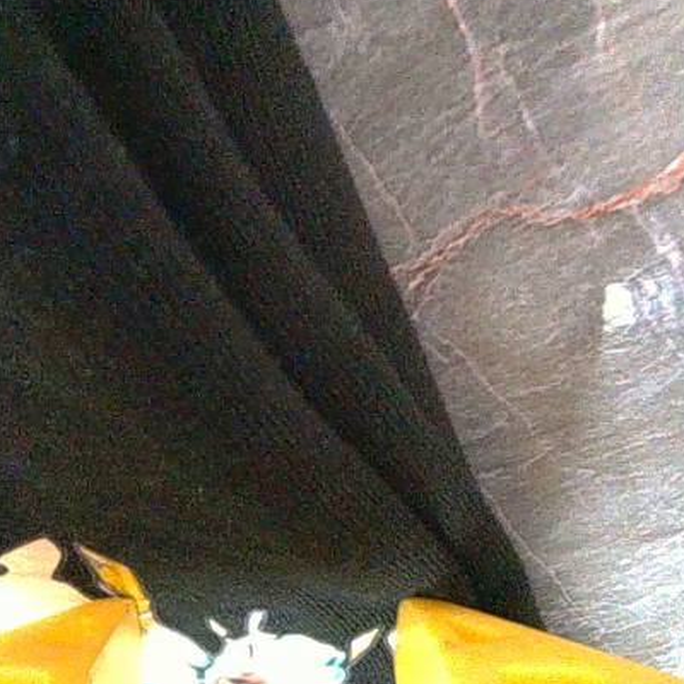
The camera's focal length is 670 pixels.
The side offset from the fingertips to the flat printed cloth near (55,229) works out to 2 cm left.
